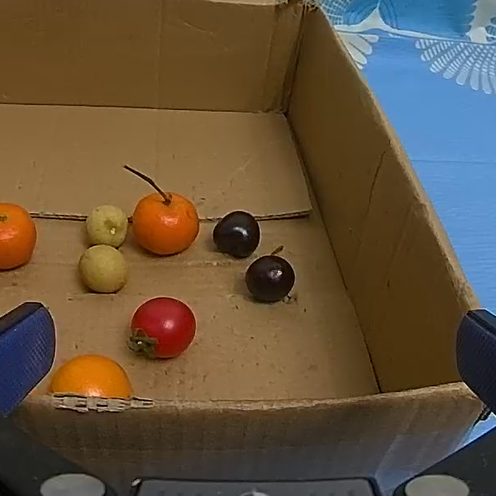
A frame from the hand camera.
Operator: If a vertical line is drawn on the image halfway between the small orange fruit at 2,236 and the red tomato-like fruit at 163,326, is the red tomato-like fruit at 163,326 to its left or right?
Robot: right
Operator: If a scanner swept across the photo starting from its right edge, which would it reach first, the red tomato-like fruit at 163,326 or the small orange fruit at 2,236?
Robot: the red tomato-like fruit
